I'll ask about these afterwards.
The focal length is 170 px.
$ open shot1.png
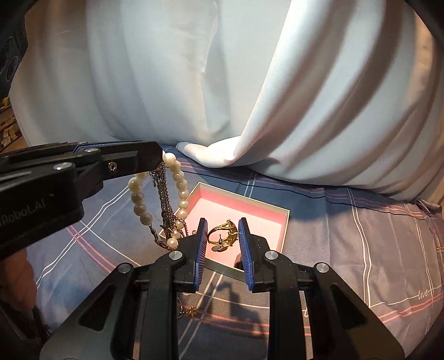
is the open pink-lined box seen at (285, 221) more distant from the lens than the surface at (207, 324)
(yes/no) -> yes
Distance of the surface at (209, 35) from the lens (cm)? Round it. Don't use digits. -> twenty-six centimetres
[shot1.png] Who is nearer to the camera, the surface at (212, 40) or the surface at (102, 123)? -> the surface at (212, 40)
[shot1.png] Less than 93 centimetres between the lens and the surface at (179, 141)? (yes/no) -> yes
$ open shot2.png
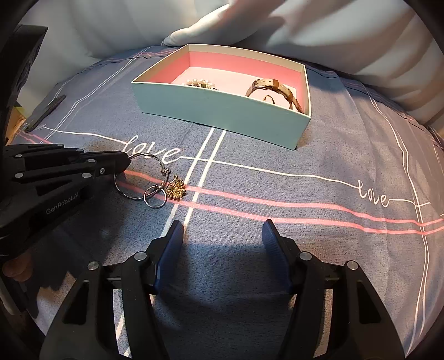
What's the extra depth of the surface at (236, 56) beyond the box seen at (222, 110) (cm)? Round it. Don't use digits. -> six centimetres
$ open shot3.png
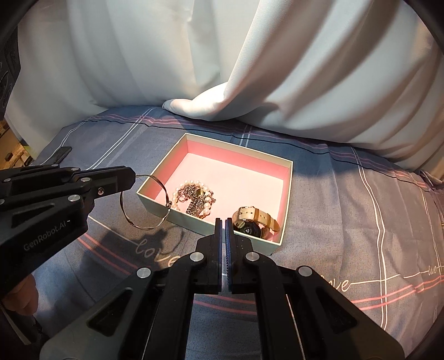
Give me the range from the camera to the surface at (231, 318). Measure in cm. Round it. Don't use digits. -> fifteen centimetres
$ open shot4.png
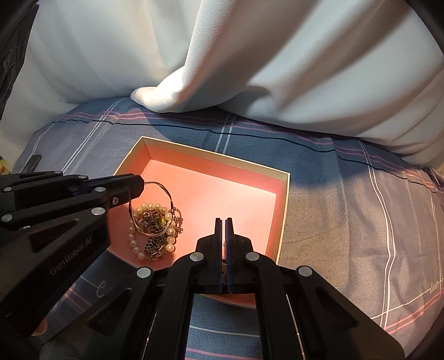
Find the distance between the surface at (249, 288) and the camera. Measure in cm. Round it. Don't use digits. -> seven centimetres
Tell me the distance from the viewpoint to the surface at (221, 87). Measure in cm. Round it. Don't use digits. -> twenty centimetres
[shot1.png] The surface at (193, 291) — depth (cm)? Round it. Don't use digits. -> six centimetres
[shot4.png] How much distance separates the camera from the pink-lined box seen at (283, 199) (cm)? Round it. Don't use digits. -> eighteen centimetres
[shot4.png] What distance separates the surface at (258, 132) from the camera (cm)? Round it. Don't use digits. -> twenty-eight centimetres
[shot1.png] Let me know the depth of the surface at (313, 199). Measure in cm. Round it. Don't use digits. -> thirty-nine centimetres
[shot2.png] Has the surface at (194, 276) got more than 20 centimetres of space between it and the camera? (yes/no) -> no
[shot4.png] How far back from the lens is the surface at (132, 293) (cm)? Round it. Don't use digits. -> five centimetres
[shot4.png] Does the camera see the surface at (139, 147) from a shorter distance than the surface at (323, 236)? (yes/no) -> no
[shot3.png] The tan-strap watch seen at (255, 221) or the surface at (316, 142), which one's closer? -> the tan-strap watch seen at (255, 221)
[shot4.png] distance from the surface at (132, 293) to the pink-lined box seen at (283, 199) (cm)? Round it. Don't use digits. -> seventeen centimetres
